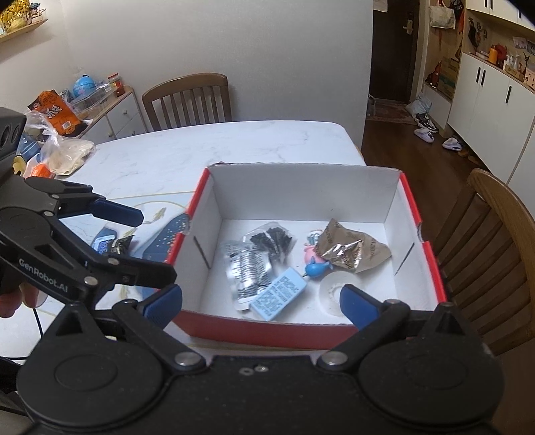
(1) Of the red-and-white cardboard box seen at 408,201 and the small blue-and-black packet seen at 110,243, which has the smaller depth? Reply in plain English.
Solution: Between the small blue-and-black packet seen at 110,243 and the red-and-white cardboard box seen at 408,201, the nearer to the camera turns out to be the red-and-white cardboard box.
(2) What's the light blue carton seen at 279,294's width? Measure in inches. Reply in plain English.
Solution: The estimated width of the light blue carton seen at 279,294 is 1.2 inches.
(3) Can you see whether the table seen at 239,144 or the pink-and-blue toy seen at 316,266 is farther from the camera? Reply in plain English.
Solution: In terms of distance to the camera, between the table seen at 239,144 and the pink-and-blue toy seen at 316,266 the larger belongs to the table.
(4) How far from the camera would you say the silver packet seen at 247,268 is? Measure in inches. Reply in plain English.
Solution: Looking through the camera, the silver packet seen at 247,268 is about 12.4 inches away.
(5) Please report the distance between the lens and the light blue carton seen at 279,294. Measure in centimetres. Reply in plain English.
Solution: Measured from the camera, the light blue carton seen at 279,294 is 27.3 centimetres away.
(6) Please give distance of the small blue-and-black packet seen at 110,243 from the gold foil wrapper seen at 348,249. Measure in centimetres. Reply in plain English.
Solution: The small blue-and-black packet seen at 110,243 and the gold foil wrapper seen at 348,249 sit about 36.4 centimetres from each other.
